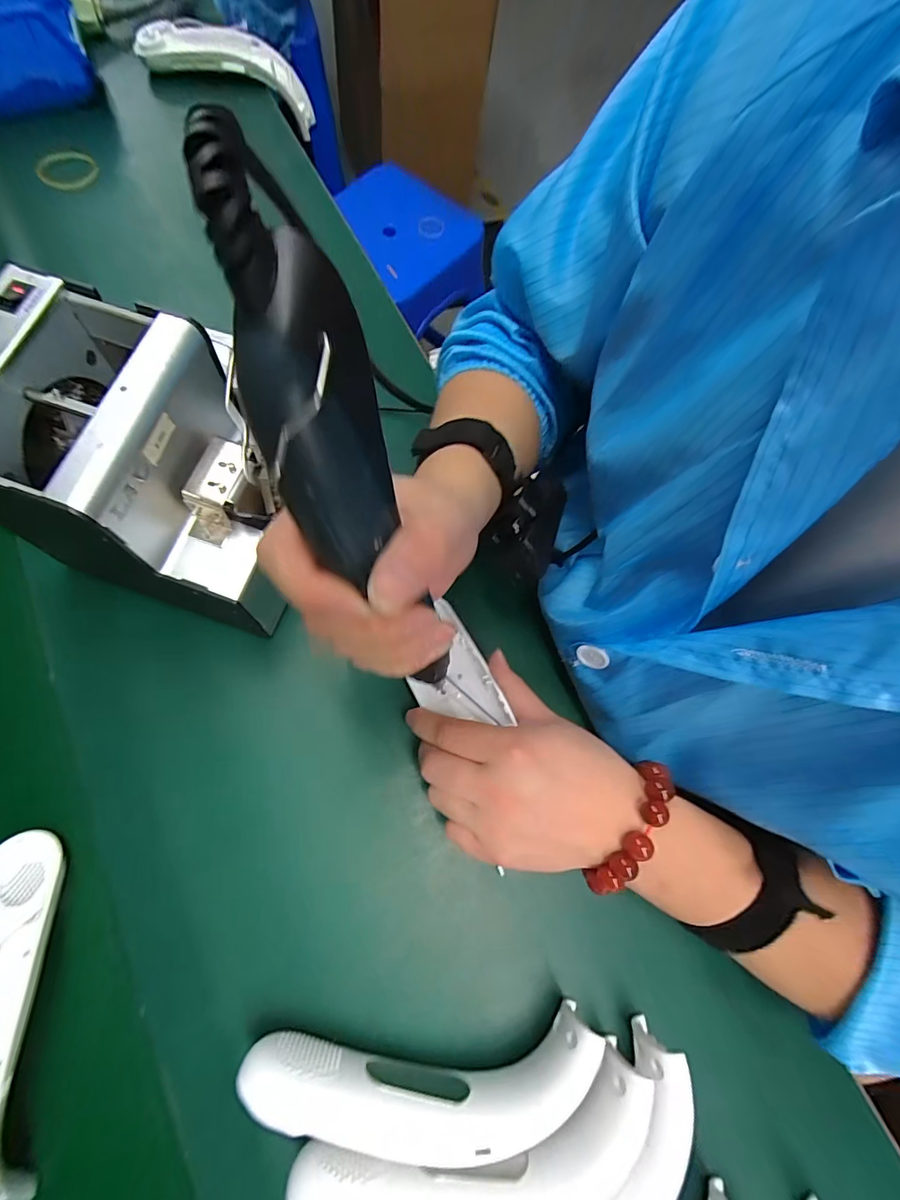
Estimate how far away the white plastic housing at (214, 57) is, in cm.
51.1
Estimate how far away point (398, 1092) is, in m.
0.229
